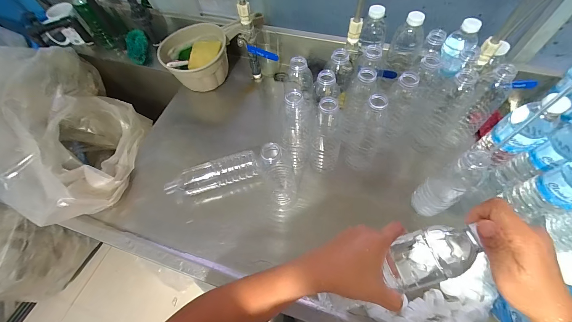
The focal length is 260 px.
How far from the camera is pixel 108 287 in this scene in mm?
1323

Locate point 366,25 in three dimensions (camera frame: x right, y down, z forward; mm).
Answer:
(176, -295, 558)

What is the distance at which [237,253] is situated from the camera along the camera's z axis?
51.0 cm

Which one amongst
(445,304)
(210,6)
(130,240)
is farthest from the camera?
(210,6)

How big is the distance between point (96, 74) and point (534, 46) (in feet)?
4.155

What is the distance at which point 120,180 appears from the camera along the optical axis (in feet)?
1.870

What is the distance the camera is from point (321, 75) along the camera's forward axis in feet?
1.498

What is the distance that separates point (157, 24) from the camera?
735 mm

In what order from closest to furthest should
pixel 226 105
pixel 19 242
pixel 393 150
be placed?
pixel 393 150, pixel 226 105, pixel 19 242

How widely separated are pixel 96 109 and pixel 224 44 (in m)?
0.456

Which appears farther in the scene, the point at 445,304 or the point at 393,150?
the point at 393,150

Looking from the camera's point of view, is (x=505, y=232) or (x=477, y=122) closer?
(x=505, y=232)

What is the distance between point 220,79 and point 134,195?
0.377 m

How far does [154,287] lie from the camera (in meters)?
1.474

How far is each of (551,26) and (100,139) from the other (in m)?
1.221

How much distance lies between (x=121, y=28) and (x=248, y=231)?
784 mm

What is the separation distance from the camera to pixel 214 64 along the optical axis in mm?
653

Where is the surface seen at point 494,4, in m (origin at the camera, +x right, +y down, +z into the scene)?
(0.445, -0.334, 0.546)

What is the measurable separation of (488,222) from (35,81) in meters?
0.956

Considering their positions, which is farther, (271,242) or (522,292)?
(271,242)

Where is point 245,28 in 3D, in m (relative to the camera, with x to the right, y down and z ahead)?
(-0.095, -0.309, 0.597)

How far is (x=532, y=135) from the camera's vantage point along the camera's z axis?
1.436 ft

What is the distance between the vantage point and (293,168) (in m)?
0.577
